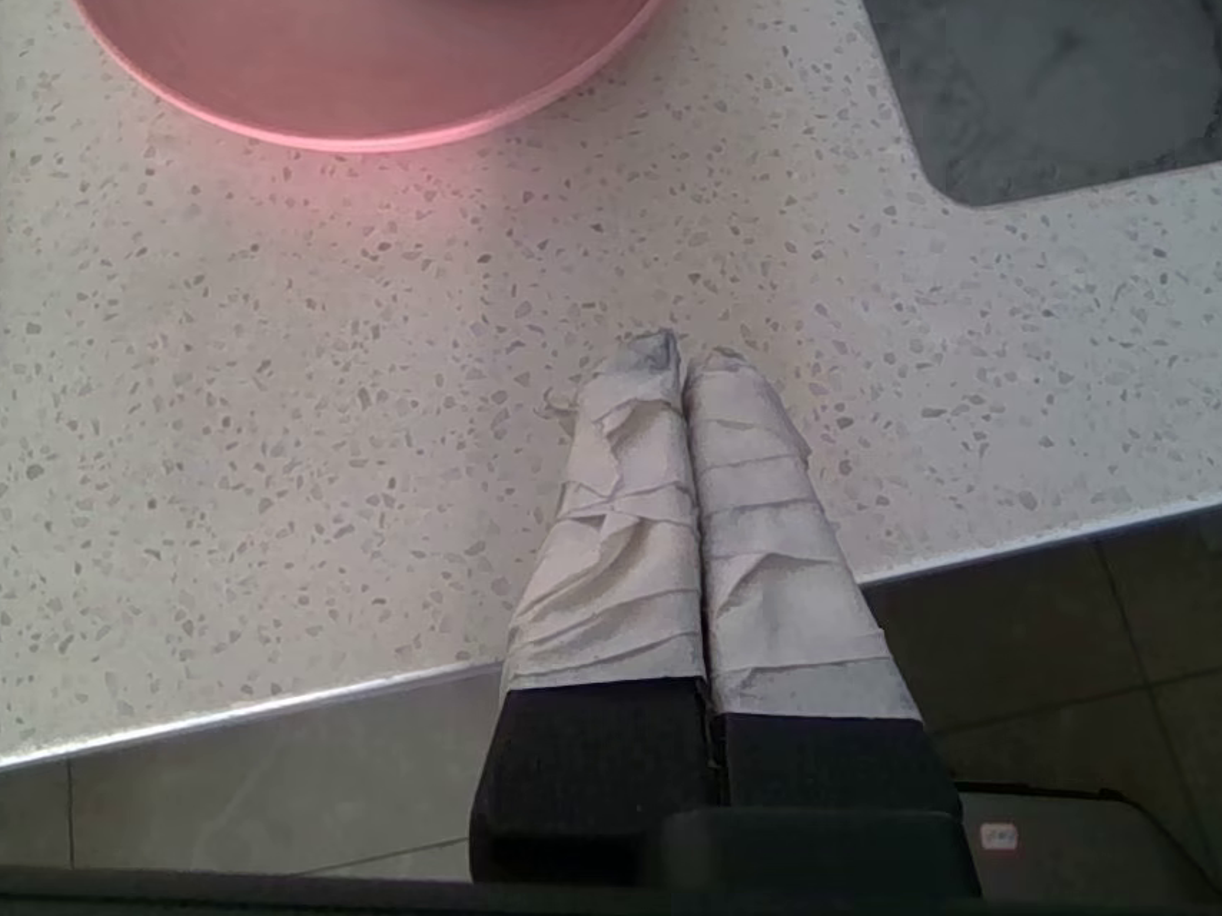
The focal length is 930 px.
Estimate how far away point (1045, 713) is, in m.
1.112
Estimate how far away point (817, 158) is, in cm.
29.3
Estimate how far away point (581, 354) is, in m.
0.275
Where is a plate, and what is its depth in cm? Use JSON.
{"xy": [309, 42], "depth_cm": 29.8}
